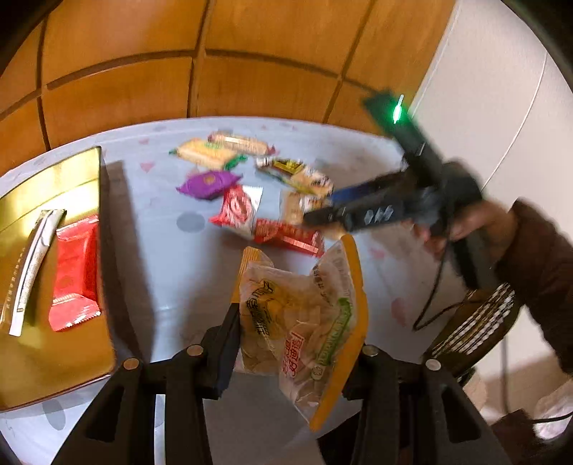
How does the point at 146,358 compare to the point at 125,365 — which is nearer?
the point at 125,365

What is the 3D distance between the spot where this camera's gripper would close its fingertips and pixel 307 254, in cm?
11.1

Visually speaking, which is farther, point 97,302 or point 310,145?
point 310,145

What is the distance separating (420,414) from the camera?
48mm

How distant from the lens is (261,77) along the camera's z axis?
1.310ft

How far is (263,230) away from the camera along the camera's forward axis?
0.737 ft

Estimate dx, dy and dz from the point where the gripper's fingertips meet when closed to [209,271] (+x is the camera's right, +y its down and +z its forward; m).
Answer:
(-0.066, -0.014, 0.065)

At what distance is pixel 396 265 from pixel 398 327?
3.69 inches

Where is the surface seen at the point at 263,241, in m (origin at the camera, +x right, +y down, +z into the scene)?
(-0.019, -0.008, 0.224)

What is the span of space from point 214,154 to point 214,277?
0.629 feet

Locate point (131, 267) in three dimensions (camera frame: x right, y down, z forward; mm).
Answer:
(-141, 17, 172)

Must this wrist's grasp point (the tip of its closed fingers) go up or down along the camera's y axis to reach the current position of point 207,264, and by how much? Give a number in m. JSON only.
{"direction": "up", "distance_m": 0.021}

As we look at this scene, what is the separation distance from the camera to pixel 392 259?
27.8 cm

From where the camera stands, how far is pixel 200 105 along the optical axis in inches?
15.75

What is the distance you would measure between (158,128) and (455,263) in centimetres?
50.9

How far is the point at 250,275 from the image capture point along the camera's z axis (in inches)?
4.68

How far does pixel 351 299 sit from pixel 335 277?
0.045ft

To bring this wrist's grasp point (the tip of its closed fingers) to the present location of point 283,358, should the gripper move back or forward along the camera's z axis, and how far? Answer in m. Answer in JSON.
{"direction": "back", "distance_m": 0.033}

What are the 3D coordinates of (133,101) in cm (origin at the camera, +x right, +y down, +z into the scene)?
(-31.5, -31.5, 31.0)

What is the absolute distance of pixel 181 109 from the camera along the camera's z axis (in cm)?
38.5

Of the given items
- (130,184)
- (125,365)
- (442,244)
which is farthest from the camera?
(130,184)

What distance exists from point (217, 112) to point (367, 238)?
1.433ft

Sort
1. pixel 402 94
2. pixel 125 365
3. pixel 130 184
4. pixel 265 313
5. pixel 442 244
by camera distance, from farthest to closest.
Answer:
pixel 402 94 > pixel 130 184 > pixel 442 244 > pixel 265 313 > pixel 125 365

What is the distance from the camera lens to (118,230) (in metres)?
0.189

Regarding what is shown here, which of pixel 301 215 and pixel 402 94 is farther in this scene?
pixel 402 94

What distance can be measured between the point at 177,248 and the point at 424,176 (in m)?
0.227

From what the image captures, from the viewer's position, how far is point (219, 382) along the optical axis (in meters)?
0.067
